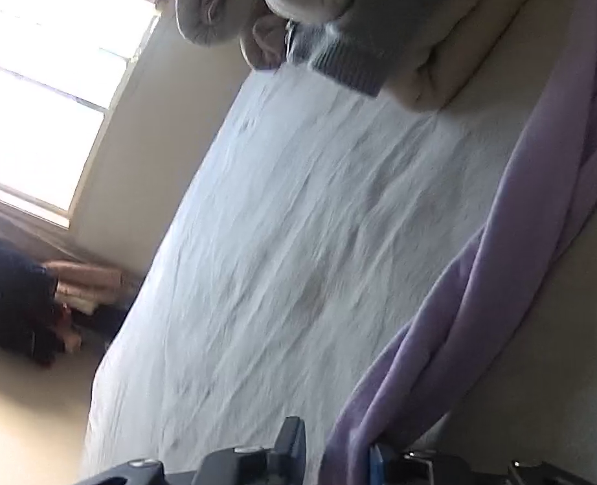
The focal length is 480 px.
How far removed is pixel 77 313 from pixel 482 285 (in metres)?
2.77

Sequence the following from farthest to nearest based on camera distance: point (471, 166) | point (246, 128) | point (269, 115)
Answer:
point (246, 128) → point (269, 115) → point (471, 166)

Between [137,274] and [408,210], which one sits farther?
[137,274]

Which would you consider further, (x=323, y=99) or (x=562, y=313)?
(x=323, y=99)

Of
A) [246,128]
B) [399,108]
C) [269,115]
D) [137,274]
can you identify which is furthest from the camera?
[137,274]

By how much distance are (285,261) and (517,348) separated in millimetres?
256

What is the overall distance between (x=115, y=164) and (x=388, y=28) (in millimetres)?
2494

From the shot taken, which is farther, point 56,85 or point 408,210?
point 56,85

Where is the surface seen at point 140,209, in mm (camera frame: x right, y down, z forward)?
(-878, -200, 2579)

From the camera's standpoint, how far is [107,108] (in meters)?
2.37

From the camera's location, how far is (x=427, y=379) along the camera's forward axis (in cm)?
13.0

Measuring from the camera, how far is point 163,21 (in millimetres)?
2205

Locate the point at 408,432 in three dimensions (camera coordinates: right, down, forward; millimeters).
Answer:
(32, 55, 129)

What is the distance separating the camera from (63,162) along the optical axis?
8.314 ft

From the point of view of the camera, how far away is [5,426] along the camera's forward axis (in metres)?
1.98

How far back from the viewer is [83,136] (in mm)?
2496

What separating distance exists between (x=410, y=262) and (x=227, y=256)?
37.9cm

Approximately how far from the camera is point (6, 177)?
2.49 metres

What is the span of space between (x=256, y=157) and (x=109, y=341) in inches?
93.11

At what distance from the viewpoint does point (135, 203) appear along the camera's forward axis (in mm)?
2564

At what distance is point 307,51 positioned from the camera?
0.28 m

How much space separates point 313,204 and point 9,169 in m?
2.76

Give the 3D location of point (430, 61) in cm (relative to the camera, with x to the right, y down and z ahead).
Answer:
(7.3, -10.5, 25.4)
